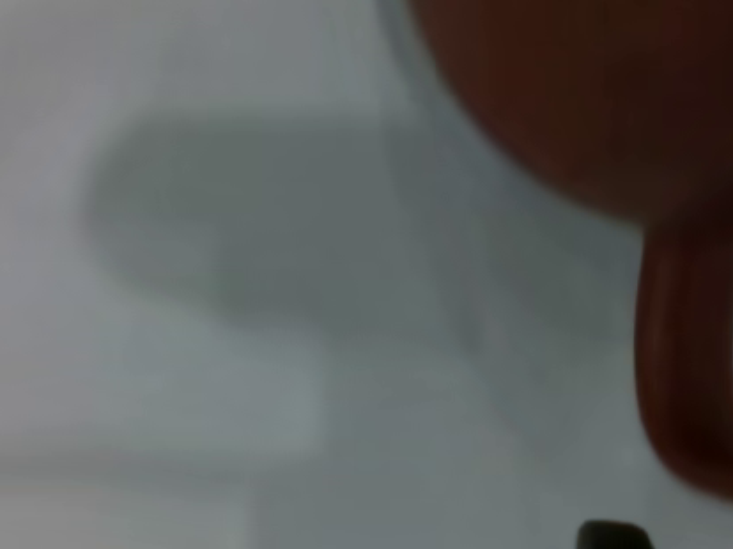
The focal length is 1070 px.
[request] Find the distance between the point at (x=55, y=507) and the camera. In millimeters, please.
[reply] 175
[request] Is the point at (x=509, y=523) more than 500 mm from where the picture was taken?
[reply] Nope.
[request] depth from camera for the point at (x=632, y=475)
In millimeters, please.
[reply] 198
